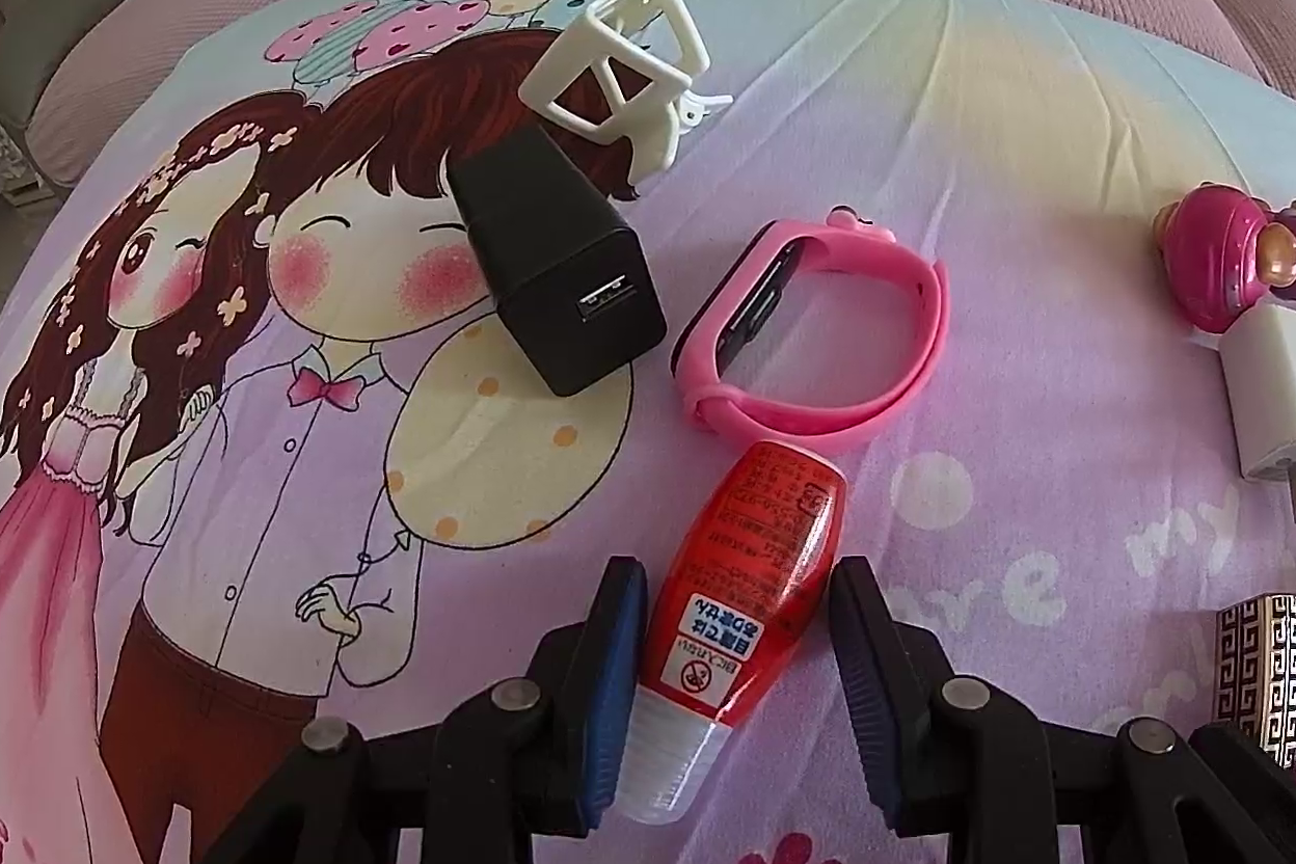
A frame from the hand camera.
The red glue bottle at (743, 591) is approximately 2.6 centimetres in width.
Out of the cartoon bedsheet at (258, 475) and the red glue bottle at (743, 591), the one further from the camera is the cartoon bedsheet.
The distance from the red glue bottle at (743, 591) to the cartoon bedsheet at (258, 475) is 13.4 centimetres.
